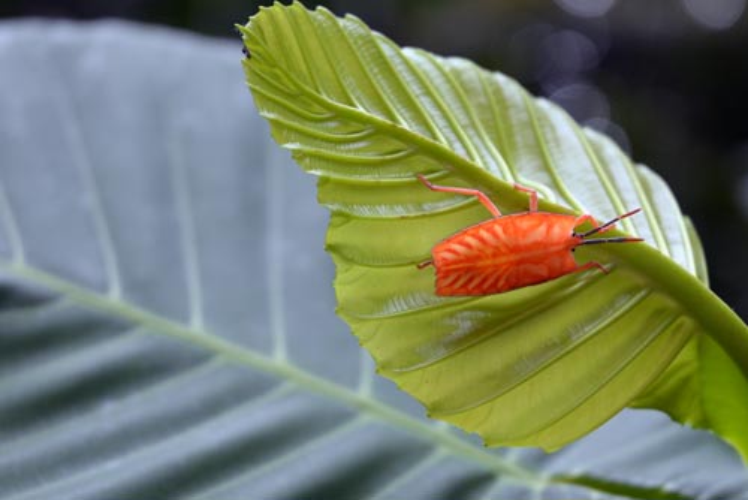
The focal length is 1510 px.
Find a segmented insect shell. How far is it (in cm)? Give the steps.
Location: (506, 253)
Edge pixels: (436, 270), (578, 237)
Size in the image = √((578 − 436)² + (270 − 237)²) = 146 px
Physical size ≈ 1.9 cm
Depth = focal length × physical size ÷ size in the image = 1510 × 1.9 ÷ 146 = 19.7 cm
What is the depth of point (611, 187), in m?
0.207
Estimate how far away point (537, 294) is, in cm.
19.7
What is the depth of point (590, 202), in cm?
20.6
